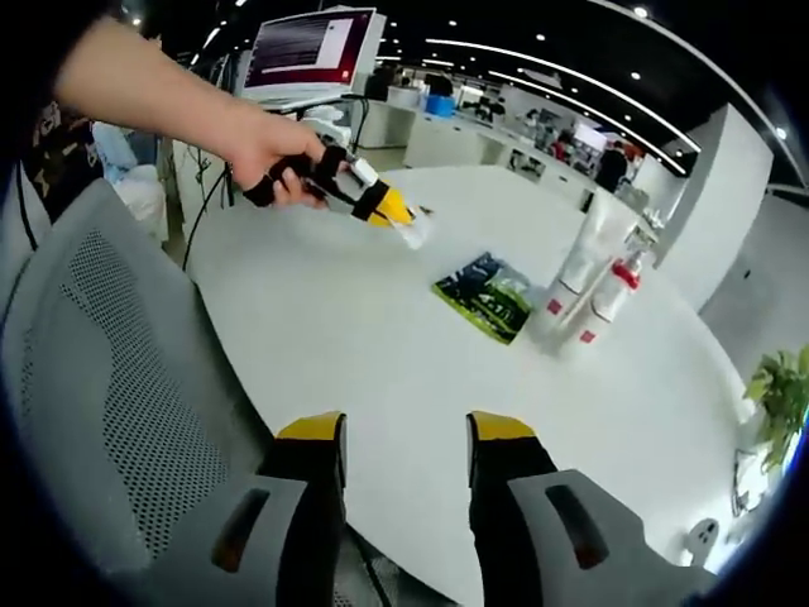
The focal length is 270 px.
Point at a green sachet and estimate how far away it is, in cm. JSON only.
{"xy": [487, 295], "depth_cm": 33.3}
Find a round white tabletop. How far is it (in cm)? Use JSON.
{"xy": [379, 367], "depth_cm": 23.2}
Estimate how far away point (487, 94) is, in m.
3.956
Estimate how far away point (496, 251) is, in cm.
43.3
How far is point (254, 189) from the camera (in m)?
0.220
